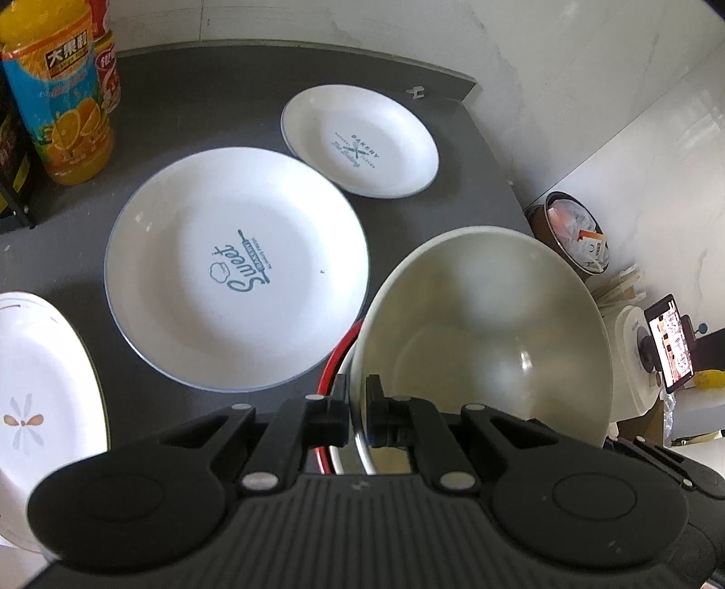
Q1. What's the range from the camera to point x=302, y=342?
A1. About 24.9 cm.

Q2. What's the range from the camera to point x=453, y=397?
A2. About 19.0 cm.

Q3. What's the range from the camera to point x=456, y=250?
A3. About 15.6 cm.

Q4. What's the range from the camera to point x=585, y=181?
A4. About 77.8 cm.

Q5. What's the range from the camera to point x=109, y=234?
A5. About 23.3 cm.

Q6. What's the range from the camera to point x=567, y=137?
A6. About 64.4 cm.

